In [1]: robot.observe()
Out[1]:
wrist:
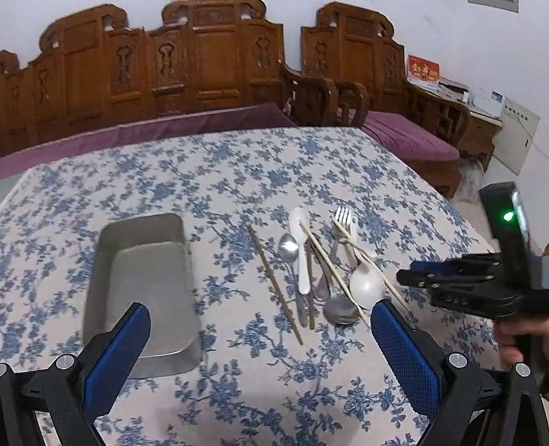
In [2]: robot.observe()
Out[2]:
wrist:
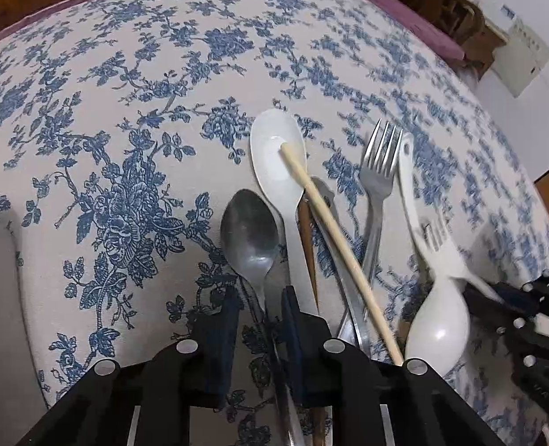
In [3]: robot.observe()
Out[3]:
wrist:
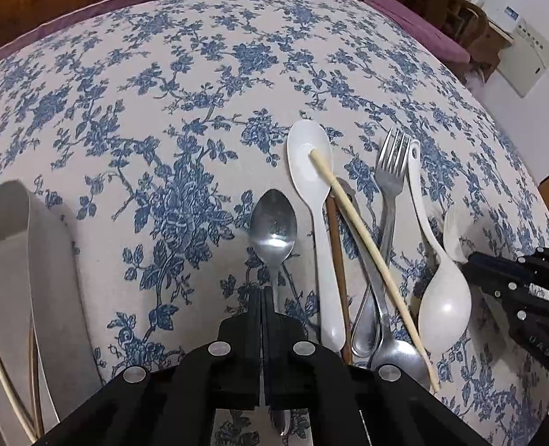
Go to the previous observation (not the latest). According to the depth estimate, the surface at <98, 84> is 0.171 meters from the camera.
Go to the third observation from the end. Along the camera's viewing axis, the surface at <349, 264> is 0.380 meters out.
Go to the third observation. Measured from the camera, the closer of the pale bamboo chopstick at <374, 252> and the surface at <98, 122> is the pale bamboo chopstick at <374, 252>.
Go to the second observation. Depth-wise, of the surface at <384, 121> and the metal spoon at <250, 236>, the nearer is the metal spoon at <250, 236>.
